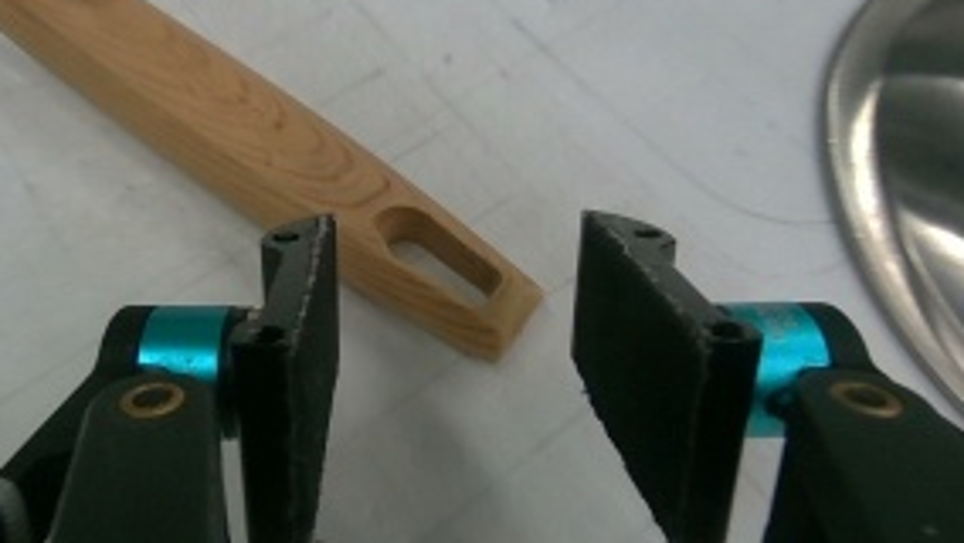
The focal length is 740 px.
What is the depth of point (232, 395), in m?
0.068
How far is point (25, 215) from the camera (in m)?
0.140
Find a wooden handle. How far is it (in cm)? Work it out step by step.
Position in the image: (246, 137)
Endpoints: (221, 196), (291, 96)
Span in the image = sqrt((291 - 221)**2 + (196 - 96)**2) = 122 px
Physical span ~ 2.2 cm
Depth = focal length * physical span / span in the image = 740 * 2.2 / 122 = 13.3 cm
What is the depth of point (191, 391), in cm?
6.4
